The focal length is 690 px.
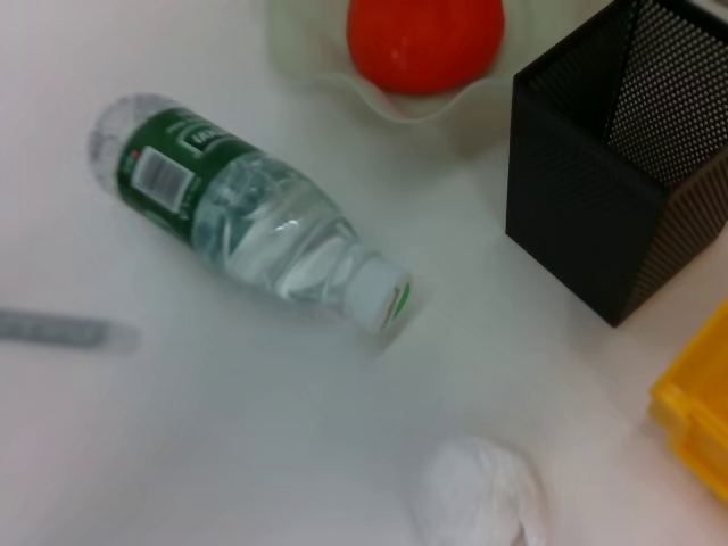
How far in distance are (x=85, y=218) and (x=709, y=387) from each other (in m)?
0.325

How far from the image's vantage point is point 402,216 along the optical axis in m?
0.362

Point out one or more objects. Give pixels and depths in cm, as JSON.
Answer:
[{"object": "bottle", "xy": [263, 228], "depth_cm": 30.8}]

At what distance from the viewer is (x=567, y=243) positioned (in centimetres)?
29.9

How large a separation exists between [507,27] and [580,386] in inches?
8.64

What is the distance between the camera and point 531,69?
0.835 ft

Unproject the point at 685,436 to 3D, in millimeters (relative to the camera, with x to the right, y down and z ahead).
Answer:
(110, 57, 245)

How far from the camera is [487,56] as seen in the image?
0.367 m

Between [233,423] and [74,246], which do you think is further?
[74,246]

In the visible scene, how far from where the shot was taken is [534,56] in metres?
0.392

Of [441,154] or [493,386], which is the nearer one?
[493,386]

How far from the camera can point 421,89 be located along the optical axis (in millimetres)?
379

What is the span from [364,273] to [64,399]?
0.540 ft

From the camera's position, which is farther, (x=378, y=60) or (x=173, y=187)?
(x=378, y=60)

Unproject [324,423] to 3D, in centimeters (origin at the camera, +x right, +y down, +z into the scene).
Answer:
(-2.1, 6.8, 31.4)

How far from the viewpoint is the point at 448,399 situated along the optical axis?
0.311m

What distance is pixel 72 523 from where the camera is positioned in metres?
0.309

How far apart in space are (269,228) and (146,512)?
0.449ft
